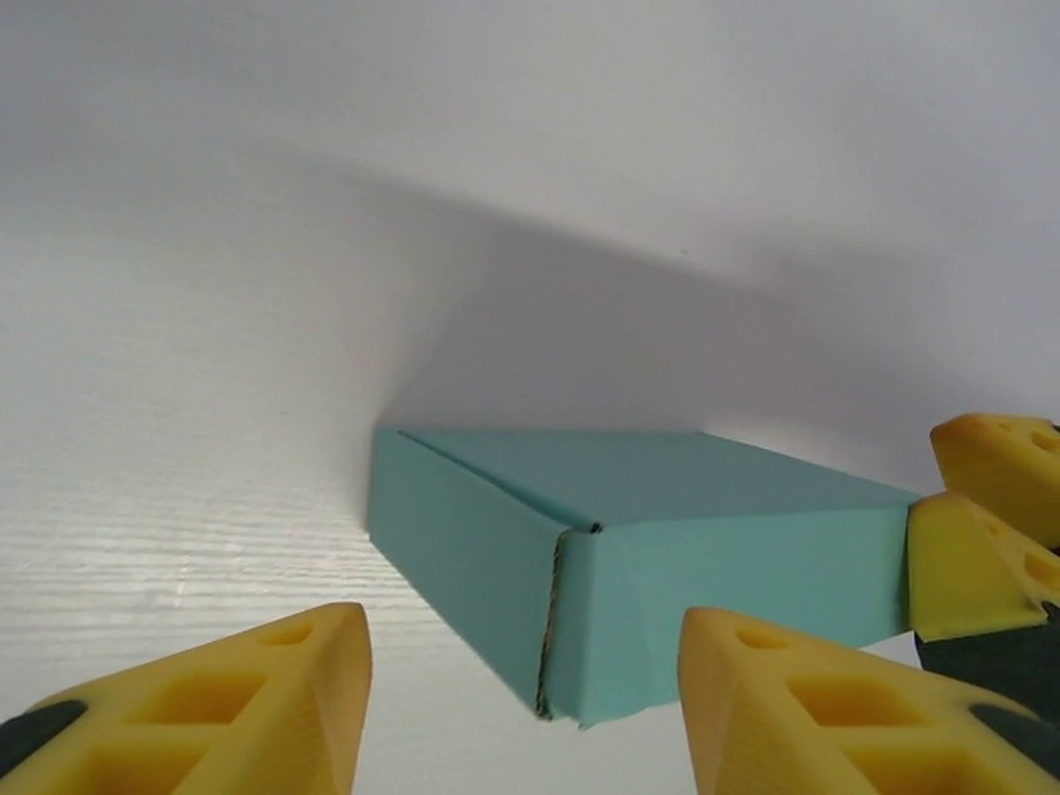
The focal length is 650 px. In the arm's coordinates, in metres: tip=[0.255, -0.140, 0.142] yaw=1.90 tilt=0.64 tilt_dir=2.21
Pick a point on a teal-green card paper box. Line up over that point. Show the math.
Teal-green card paper box: at (560, 547)
Spot straight below the gripper: (290, 421)
Gap right in the image ≈ 0.024 m
Gap up in the image ≈ -0.005 m
Image right, in the arm's axes = (cos(yaw), sin(yaw)) = (cos(1.90), sin(1.90)) = (-0.323, 0.946)
Image up, in the arm's axes = (-sin(yaw), cos(yaw)) = (-0.946, -0.323)
Move = gap right × image right + gap up × image up = 0.024 × (-0.323, 0.946) + (-0.005) × (-0.946, -0.323) = (-0.003, 0.024) m
Goal = tip + move = (0.255, -0.140) + (-0.003, 0.024) = (0.252, -0.116) m
Distance to move = √((-0.003)² + 0.024²) = 0.024 m
Lined up to begin with (within 0.02 m)? 0.024 ≥ 0.02, so no
